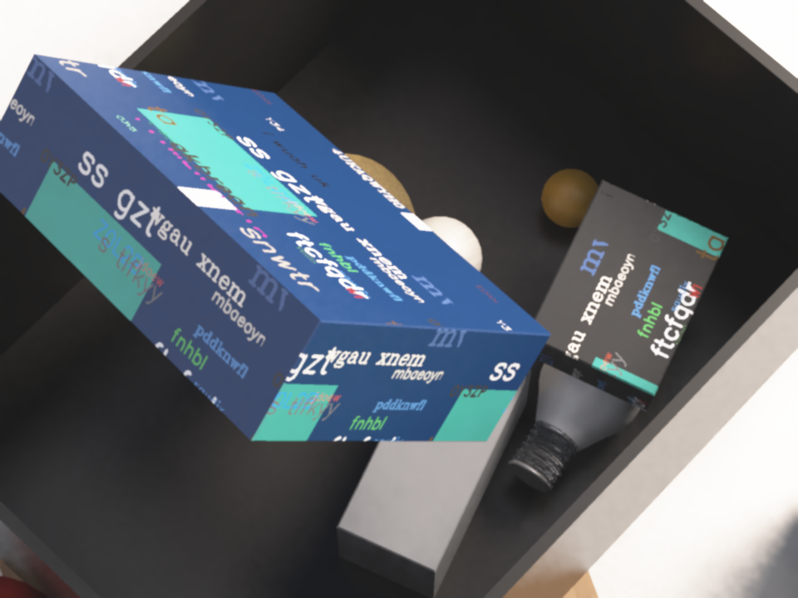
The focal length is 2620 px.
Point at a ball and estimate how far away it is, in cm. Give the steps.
Location: (568, 197)
Edges: (554, 221), (579, 170)
Size in pixels = √((579 − 554)² + (221 − 170)²) = 57 px
Real size ≈ 2.9 cm
Distance = focal length × real size / size in pixels = 2620 × 2.9 / 57 = 133.3 cm
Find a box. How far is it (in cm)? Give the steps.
Location: (261, 258)
Edges: (29, 63), (463, 441)
Size in pixels = √((463 − 29)² + (441 − 63)²) = 576 px
Real size ≈ 25.0 cm
Distance = focal length × real size / size in pixels = 2620 × 25.0 / 576 = 113.7 cm
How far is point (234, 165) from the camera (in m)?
1.13
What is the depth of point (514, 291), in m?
1.36
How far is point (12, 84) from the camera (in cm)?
139.9
